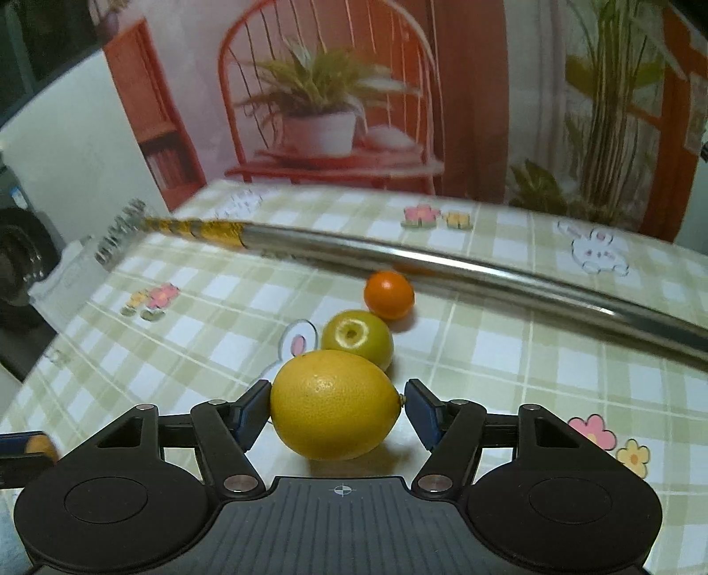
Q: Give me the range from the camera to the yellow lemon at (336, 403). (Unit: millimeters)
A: Its depth is about 123 mm.
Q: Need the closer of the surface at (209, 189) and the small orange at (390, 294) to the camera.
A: The closer one is the small orange at (390, 294).
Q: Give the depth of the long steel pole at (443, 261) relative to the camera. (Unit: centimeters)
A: Maybe 26 cm.
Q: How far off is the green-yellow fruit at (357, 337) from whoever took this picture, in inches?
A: It's about 8 in away.
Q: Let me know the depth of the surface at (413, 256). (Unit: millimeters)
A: 266 mm.
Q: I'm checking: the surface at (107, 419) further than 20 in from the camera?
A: no
